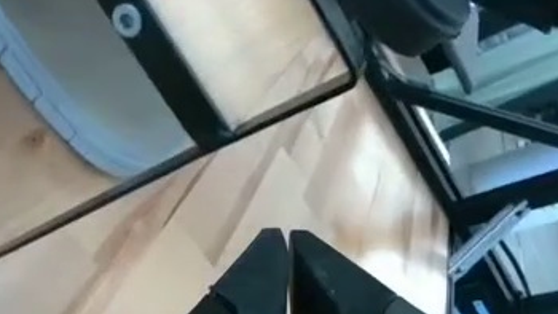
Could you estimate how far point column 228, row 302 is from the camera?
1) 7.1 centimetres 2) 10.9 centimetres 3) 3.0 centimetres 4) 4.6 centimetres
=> 1
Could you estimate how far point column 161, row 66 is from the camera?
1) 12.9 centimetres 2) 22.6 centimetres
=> 1
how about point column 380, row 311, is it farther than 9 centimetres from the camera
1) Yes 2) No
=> 2
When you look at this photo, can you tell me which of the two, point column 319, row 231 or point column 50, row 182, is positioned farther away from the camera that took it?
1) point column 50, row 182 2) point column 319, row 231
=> 2
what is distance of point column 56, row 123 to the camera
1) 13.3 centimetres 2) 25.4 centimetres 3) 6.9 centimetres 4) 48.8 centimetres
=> 2
